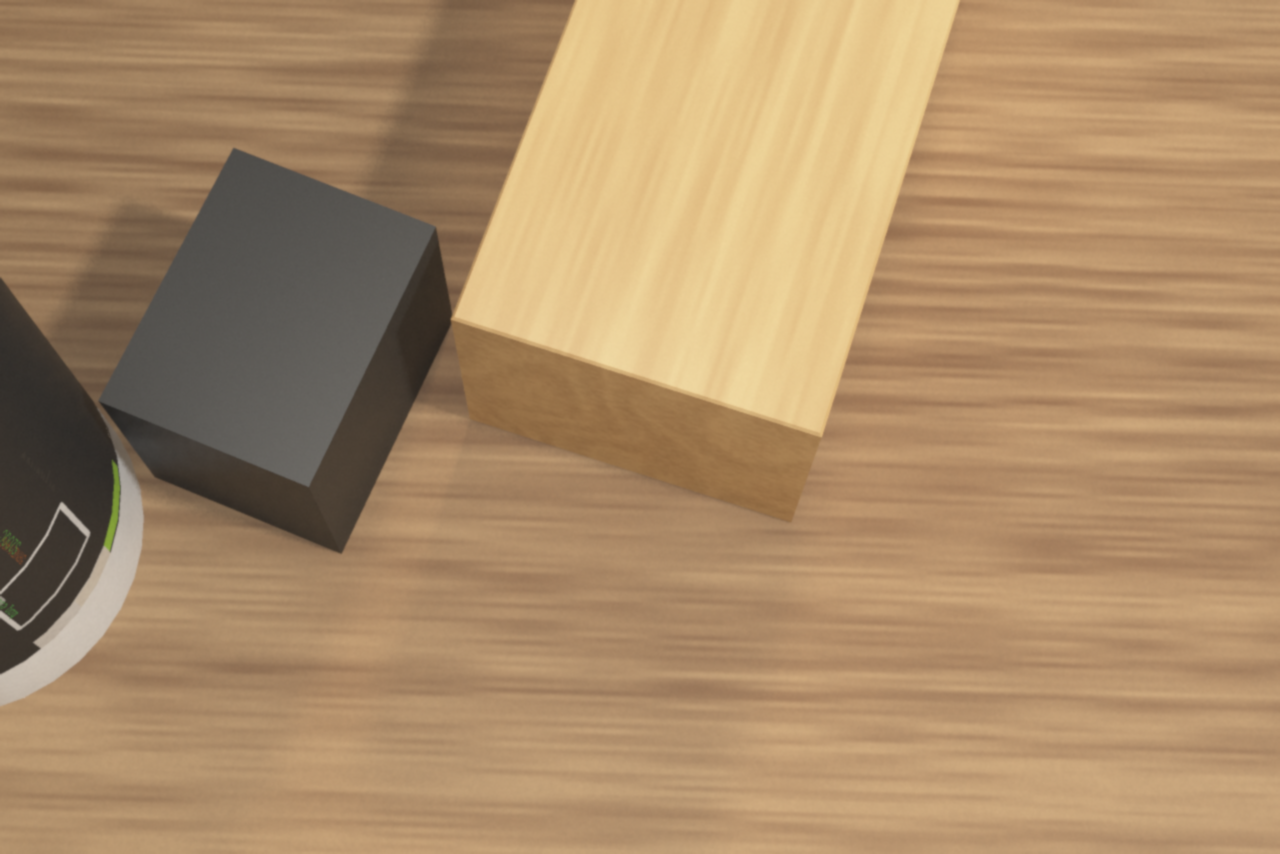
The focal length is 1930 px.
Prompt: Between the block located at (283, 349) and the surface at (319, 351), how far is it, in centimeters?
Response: 0.5

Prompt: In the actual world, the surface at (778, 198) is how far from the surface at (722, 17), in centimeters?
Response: 2.9

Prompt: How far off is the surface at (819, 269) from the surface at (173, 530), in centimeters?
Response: 10.6

